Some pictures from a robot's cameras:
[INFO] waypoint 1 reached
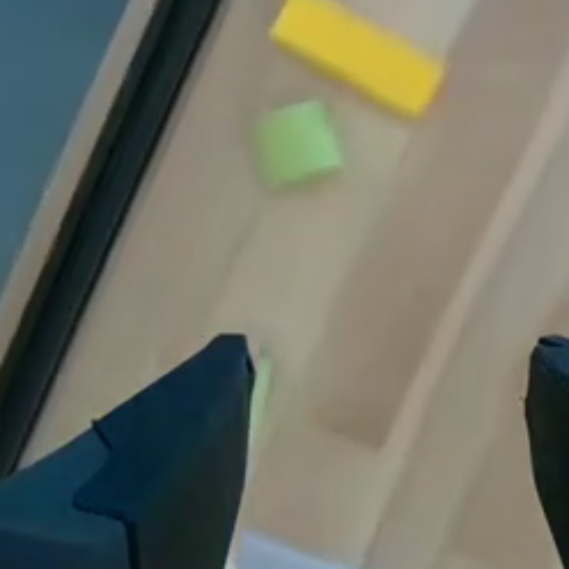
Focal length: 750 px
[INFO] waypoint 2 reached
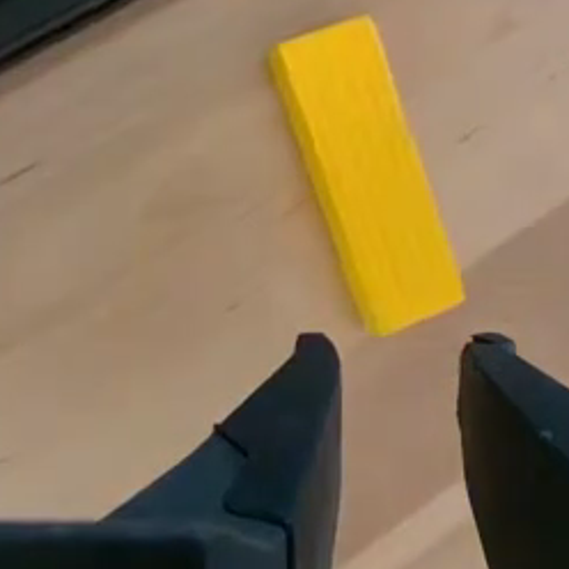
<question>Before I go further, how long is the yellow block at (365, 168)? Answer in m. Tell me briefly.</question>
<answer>0.072 metres, roughly.</answer>
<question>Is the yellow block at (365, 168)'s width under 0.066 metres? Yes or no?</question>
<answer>Yes</answer>
